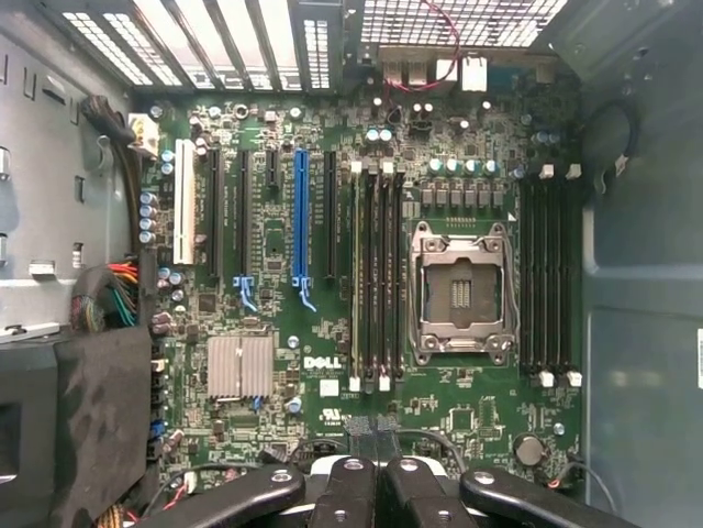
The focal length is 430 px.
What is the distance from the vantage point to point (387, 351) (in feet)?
1.030

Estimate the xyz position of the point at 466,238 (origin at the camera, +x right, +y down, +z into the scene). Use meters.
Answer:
(0.085, -0.023, 0.317)

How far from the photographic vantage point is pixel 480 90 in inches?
11.64

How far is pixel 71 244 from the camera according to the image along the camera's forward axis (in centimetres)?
24.5

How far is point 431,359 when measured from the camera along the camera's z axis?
1.044 ft

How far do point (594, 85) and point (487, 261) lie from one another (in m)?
0.134

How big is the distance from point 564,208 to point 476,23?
0.147 meters

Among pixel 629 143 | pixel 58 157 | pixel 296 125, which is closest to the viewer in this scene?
pixel 58 157

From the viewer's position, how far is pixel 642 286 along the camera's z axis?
10.35 inches

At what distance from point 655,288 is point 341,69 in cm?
23.5

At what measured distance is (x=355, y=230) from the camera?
31.2 centimetres

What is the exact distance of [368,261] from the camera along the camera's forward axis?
0.317 meters

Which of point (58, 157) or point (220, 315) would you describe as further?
point (220, 315)

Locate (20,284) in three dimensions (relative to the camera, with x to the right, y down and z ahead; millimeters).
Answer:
(-158, 7, 205)

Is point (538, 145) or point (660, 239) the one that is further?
point (538, 145)

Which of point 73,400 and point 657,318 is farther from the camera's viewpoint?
point 657,318

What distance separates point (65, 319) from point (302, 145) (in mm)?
189

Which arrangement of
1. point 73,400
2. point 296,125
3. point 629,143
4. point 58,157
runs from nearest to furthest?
point 73,400, point 58,157, point 629,143, point 296,125

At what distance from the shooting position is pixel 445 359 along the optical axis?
31.9cm

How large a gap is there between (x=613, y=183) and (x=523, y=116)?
0.082 meters

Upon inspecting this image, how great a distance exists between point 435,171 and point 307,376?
0.176 metres

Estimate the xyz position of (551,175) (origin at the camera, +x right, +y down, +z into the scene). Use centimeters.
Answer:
(14.3, -6.7, 30.6)

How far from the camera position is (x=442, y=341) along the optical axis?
1.032ft
